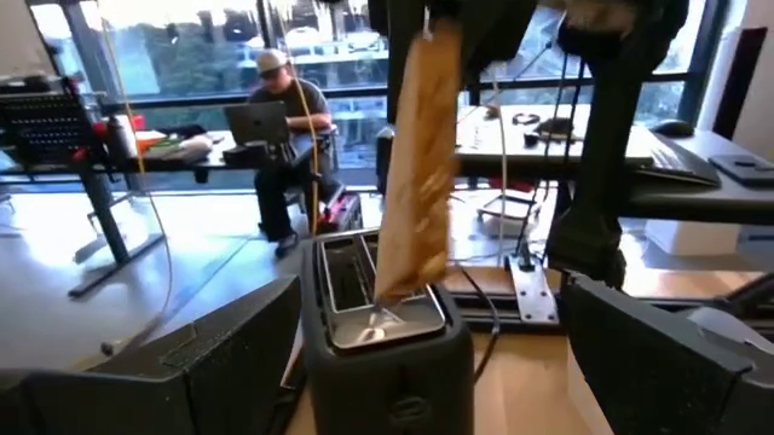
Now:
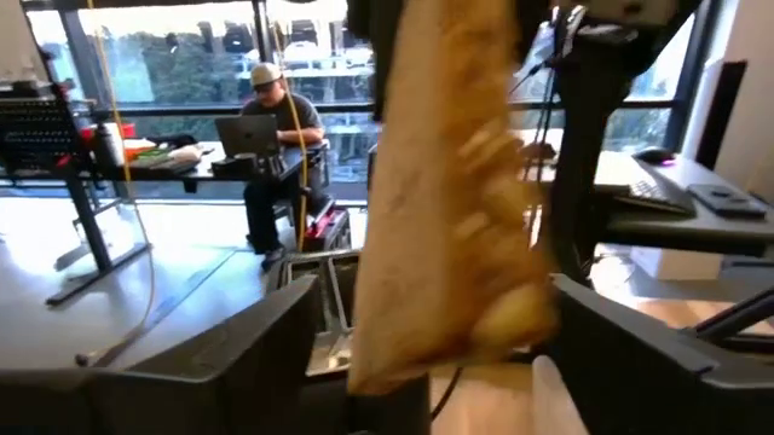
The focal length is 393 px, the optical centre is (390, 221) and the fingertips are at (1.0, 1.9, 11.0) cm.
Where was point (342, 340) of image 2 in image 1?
[384, 311]
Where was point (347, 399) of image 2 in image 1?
[399, 367]
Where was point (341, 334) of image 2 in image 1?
[381, 306]
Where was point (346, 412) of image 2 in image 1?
[399, 379]
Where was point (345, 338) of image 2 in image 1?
[386, 310]
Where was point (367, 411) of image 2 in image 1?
[416, 379]
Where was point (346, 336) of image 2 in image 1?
[386, 308]
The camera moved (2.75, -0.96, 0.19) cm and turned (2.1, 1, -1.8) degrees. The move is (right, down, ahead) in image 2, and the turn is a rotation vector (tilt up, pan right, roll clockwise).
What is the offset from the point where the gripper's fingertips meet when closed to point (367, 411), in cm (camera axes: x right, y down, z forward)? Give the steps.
Same point in image 1: (416, 379)
Lens distortion: small
Corrected for the turn = (416, 379) rotated by (-2.1, -1, 1.8) degrees = (404, 396)
Disparity in x = 404 - 367 = 37 px
Pixels from centre = 404 - 390 = 14 px
Depth = (focal length * move right - pixels from centre * move ahead) / disparity = (393 * 2.75 - 14 * 0.19) / 37 = (1080.75 - 2.66) / 37 = 1078.09 / 37 = 29.1 cm
Right of the camera = (x - centre x) * depth / focal length = (367 - 390) * 29.1 / 393 = -1.7 cm
Down from the camera = (y - centre y) * depth / focal length = (411 - 221) * 29.1 / 393 = 14.1 cm
Offset = (right, down, depth) - fingertips = (-1.7, 14.1, 29.1) - (1.0, 1.9, 11.0) = (-2.7, 12.2, 18.1) cm
Would the fingertips close on that exact spot? no
